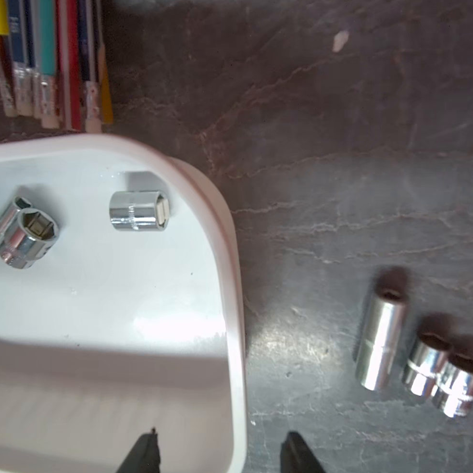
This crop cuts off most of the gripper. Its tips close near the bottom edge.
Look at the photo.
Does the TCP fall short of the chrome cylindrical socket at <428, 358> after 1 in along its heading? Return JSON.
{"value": true}
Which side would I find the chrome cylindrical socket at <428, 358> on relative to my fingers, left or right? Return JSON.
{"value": "right"}
